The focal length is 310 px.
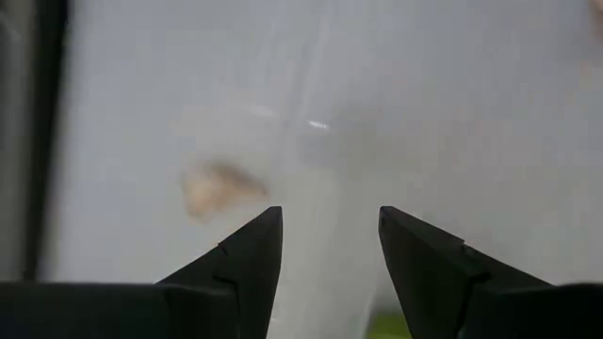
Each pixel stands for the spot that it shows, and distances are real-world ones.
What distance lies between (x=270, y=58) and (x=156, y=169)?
161 millimetres

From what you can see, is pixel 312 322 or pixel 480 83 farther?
pixel 312 322

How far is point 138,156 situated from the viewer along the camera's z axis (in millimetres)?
313

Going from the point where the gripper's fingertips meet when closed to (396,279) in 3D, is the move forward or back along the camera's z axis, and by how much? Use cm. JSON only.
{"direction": "back", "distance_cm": 1.8}

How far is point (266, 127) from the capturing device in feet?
0.95

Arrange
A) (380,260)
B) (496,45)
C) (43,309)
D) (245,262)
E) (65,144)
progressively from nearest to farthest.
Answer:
1. (43,309)
2. (245,262)
3. (496,45)
4. (380,260)
5. (65,144)

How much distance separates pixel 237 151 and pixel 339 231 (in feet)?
0.41

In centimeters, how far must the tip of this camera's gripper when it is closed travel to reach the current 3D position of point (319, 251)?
20.0

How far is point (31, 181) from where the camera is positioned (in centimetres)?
32.4

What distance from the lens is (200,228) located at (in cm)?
31.5

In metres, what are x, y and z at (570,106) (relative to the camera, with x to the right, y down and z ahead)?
(0.219, -0.054, 0.248)

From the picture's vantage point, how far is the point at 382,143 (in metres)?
0.28

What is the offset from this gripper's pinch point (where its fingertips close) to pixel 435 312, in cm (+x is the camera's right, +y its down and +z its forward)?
(2.0, 1.3, -4.0)

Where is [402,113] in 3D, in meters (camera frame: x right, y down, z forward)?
(0.087, -0.052, 0.269)

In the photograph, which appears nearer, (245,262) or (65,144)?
(245,262)

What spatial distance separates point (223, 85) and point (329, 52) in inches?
4.05

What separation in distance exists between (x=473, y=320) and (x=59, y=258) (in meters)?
0.43

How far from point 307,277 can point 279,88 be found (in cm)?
18.6

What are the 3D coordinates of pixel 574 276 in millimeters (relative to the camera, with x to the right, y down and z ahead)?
(240, 93, 269)

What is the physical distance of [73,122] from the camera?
318 mm

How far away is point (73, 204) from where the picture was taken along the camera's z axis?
333 mm

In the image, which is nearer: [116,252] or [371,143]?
[371,143]

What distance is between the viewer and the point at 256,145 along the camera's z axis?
29.3 centimetres

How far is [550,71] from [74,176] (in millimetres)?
465

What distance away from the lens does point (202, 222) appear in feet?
1.03

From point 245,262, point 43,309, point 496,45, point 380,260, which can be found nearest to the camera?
point 43,309

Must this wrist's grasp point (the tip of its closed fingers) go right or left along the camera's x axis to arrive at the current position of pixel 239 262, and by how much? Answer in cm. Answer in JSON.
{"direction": "left", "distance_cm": 2.4}
